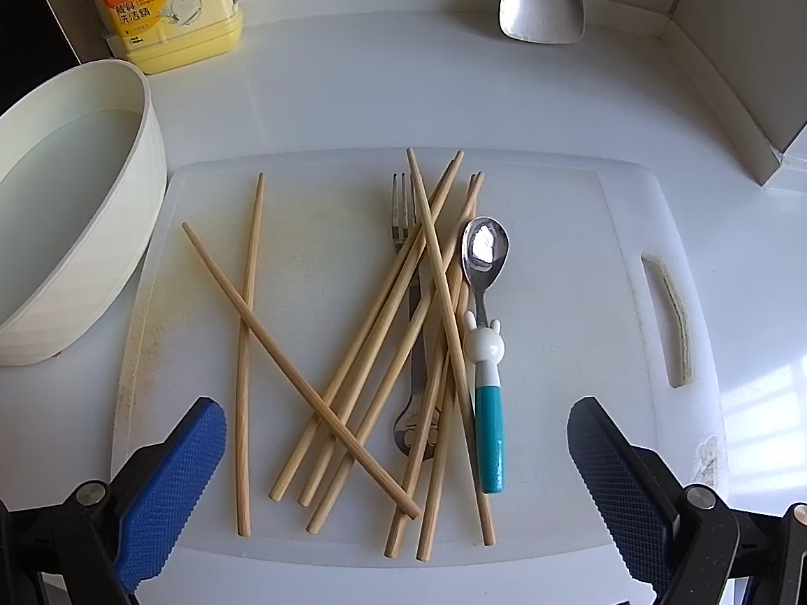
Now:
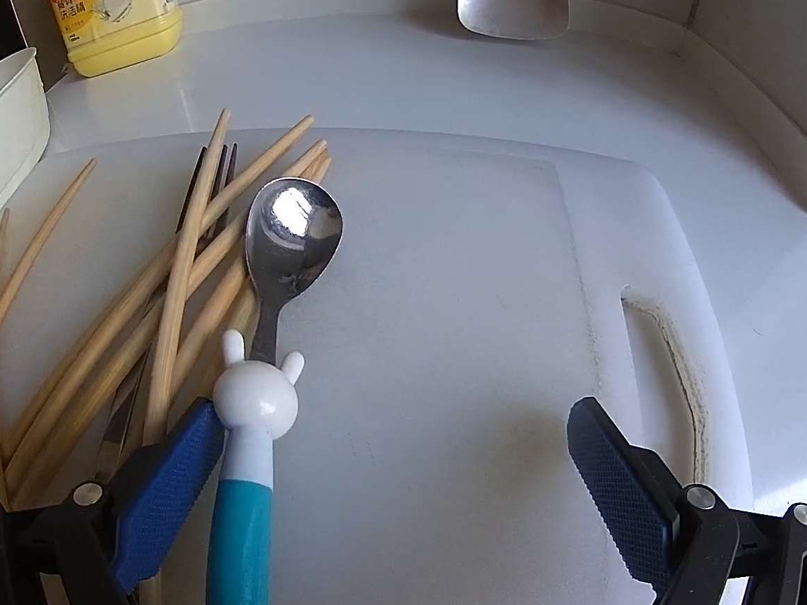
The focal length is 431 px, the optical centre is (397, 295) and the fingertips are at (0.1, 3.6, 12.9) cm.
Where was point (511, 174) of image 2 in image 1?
[574, 181]
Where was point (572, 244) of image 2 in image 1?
[614, 227]
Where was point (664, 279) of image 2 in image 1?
[662, 244]
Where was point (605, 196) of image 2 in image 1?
[628, 193]
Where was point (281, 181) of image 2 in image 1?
[476, 222]
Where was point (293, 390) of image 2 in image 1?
[501, 339]
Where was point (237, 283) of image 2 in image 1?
[460, 281]
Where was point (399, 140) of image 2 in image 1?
[500, 156]
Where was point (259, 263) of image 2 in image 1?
[473, 276]
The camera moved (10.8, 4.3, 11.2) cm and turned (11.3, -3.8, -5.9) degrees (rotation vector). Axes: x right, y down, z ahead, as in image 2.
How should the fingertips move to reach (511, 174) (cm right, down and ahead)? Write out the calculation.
Same point in image 1: (574, 181)
Lens distortion: significant, but it mostly cancels in the depth
With the camera's turn undone = (574, 181) rotated by (-11.3, 3.8, 5.9) degrees = (609, 286)
Shift in y = 286 - 174 = 112 px
Pixels from centre = 286 - 295 = -9 px
Depth = (focal length × move down - pixels from centre × move ahead) / shift = (431 × 4.3 - (-9) × 11.2) / 112 = (1853.3 - (-100.8)) / 112 = 1954.1 / 112 = 17.4 cm
Right of the camera ≈ 4.9 cm
Down from the camera ≈ -5.2 cm
Offset = (right, down, depth) - fingertips = (4.9, -5.2, 17.4) - (0.1, 3.6, 12.9) = (4.8, -8.8, 4.5) cm
If I closed now, would that point be between the fingertips? no
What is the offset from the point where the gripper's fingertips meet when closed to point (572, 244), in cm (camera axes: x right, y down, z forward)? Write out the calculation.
Same point in image 1: (614, 227)
Lens distortion: significant, but it mostly cancels in the depth
With the camera's turn undone = (614, 227) rotated by (-11.3, 3.8, 5.9) degrees = (651, 336)
Shift in y = 336 - 244 = 92 px
Pixels from centre = 336 - 295 = 41 px
Depth = (focal length × move down - pixels from centre × move ahead) / shift = (431 × 4.3 - 41 × 11.2) / 92 = (1853.3 - 459.2) / 92 = 1394.1 / 92 = 15.2 cm
Right of the camera ≈ 6.6 cm
Down from the camera ≈ -1.9 cm
Offset = (right, down, depth) - fingertips = (6.6, -1.9, 15.2) - (0.1, 3.6, 12.9) = (6.5, -5.5, 2.3) cm
If I closed now, would that point be between the fingertips? no
